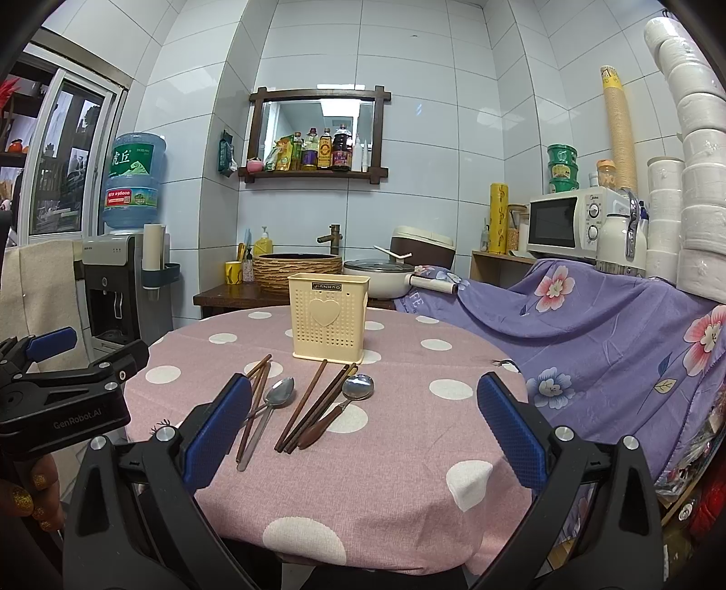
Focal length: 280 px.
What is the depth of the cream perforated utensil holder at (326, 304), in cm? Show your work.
Actual span ≈ 13.4 cm
Edge pixels: (291, 315), (364, 320)
Span in the image = √((364 - 291)² + (320 - 315)²) = 73 px
Depth = focal length · actual span / span in the image = 280 · 13.4 / 73 = 51.4 cm
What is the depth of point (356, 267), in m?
1.027
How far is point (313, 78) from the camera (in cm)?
122.7
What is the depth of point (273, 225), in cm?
138.3
